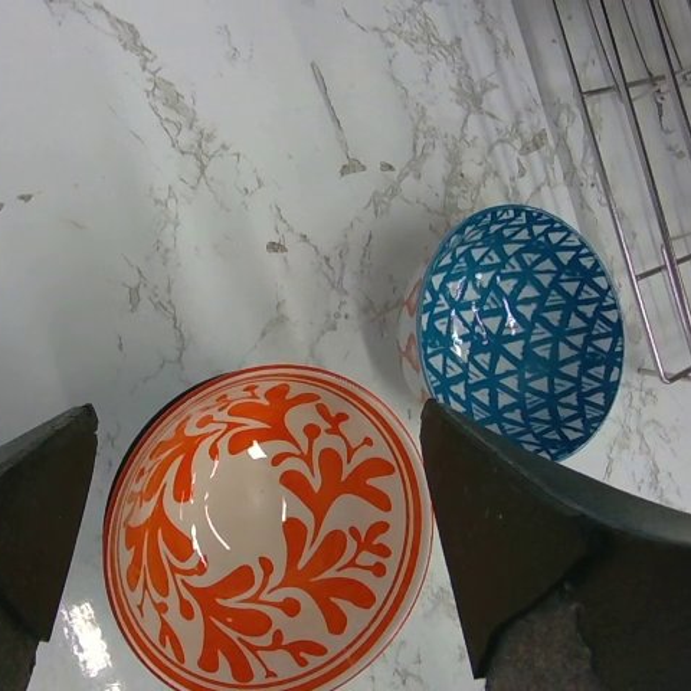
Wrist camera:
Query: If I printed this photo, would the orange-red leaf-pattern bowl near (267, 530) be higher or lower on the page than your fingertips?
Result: The orange-red leaf-pattern bowl near (267, 530) is lower in the photo.
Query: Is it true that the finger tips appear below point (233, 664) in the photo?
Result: No.
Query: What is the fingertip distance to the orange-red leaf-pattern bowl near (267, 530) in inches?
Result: Around 4.0 inches to the orange-red leaf-pattern bowl near (267, 530).
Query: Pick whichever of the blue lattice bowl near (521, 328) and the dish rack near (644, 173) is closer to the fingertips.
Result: The blue lattice bowl — that one's closer.
